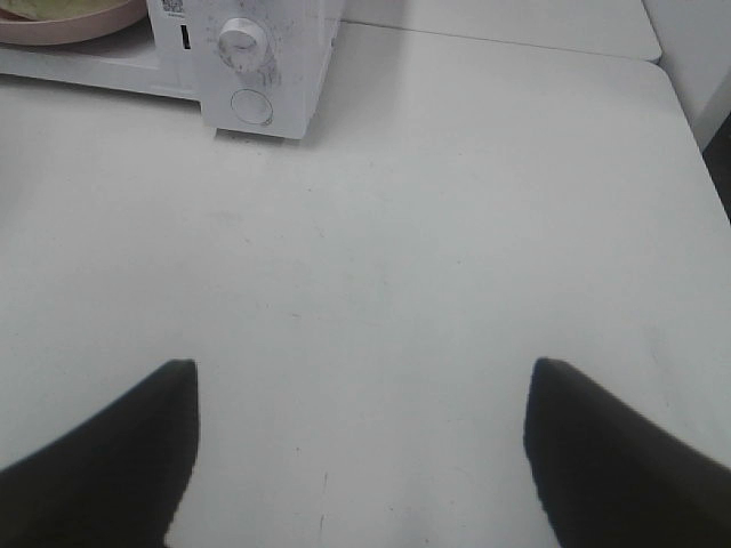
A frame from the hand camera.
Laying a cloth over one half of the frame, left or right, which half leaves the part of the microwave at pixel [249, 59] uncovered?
right
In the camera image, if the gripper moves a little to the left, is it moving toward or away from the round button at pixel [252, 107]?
toward
